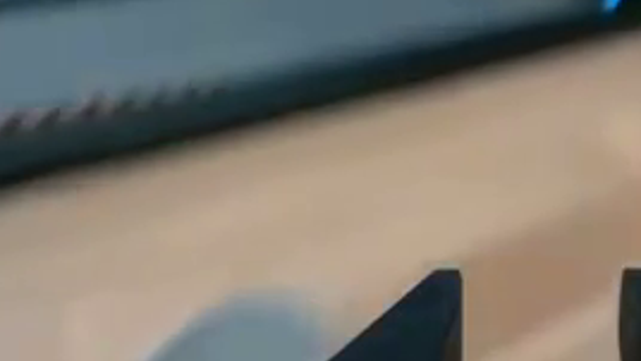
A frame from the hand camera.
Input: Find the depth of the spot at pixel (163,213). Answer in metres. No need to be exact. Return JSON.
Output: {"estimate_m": 0.33}
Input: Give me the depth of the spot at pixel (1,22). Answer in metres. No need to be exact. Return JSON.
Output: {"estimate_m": 1.71}
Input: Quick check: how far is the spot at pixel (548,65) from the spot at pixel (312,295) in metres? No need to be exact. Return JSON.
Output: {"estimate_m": 0.22}
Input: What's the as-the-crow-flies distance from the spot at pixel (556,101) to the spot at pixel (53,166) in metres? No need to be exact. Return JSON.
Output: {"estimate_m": 0.26}
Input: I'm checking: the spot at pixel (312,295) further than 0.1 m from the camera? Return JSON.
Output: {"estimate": true}
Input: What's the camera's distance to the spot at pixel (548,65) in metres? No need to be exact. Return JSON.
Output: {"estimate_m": 0.44}
